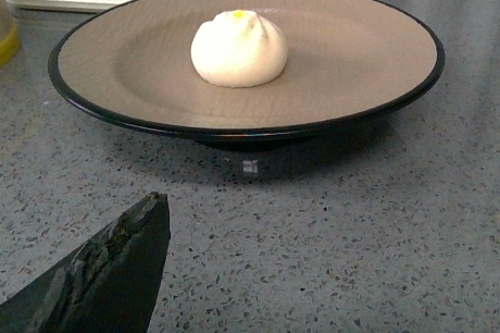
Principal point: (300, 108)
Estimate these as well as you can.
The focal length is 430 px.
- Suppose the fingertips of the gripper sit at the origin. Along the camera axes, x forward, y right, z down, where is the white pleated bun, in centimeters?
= [14.5, -4.2, -5.5]
